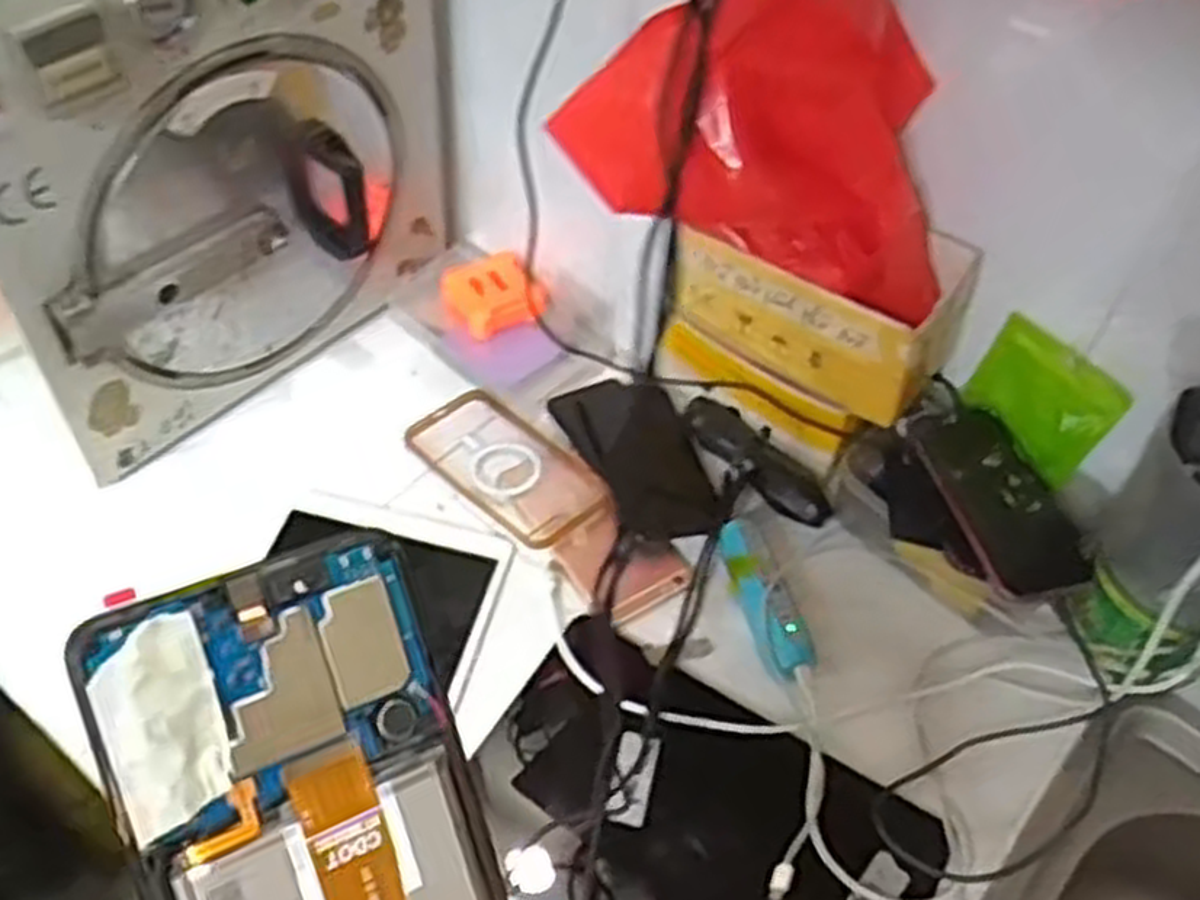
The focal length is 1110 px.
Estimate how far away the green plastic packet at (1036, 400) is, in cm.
76.5
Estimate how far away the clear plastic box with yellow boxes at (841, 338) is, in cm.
81.0
